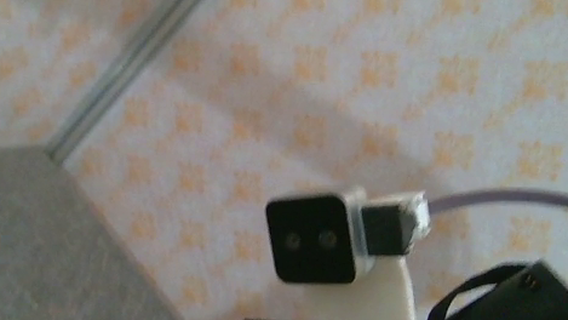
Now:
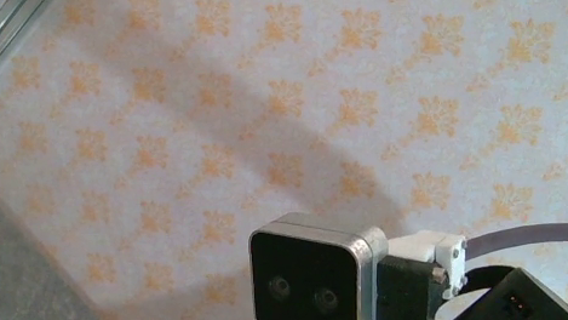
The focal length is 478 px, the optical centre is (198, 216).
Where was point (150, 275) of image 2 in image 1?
[241, 301]
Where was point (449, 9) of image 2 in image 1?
[555, 54]
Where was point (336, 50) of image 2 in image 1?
[431, 95]
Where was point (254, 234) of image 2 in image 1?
moved
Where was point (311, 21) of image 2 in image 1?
[407, 67]
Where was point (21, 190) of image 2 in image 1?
[126, 216]
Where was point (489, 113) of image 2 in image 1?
out of view
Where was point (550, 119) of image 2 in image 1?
out of view
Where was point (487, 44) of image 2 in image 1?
out of view
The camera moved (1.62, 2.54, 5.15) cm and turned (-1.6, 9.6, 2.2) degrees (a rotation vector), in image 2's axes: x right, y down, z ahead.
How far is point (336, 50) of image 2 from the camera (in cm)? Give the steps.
Same point in image 1: (431, 95)
Lens distortion: small
Corrected for the turn = (431, 95) rotated by (1.6, -9.6, -2.2) degrees = (335, 82)
Shift in y = 82 - 50 = 32 px
Pixels from centre = 82 - 216 = -134 px
Depth = (focal length × move down - pixels from centre × move ahead) / shift = (478 × 2.54 - (-134) × 5.15) / 32 = (1214.12 - (-690.1)) / 32 = 1904.22 / 32 = 59.5 cm
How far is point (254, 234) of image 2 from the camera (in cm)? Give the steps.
Same point in image 1: it moved, so can't triangulate
Estimated depth ≈ 16.6 cm
